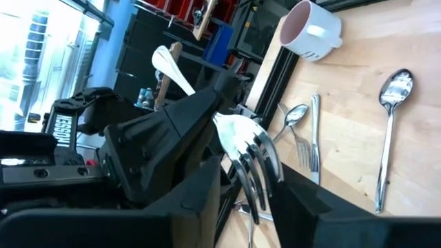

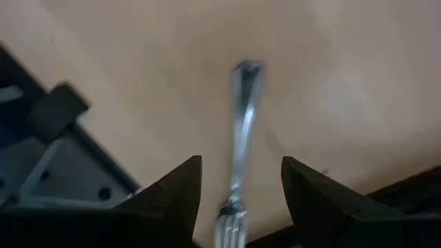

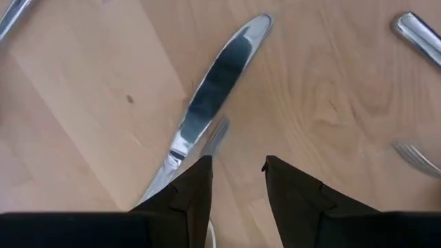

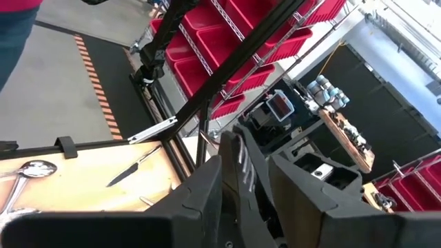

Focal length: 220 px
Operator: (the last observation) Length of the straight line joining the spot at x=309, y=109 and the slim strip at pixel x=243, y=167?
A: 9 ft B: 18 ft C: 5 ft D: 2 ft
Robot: A: 9 ft
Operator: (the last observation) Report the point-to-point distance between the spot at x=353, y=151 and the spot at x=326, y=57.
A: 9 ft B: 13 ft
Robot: A: 9 ft
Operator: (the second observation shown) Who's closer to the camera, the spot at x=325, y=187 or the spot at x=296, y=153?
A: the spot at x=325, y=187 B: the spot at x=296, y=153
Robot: A: the spot at x=325, y=187
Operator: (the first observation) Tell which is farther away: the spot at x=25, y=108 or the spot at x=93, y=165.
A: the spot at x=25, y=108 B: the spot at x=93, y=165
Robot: A: the spot at x=25, y=108
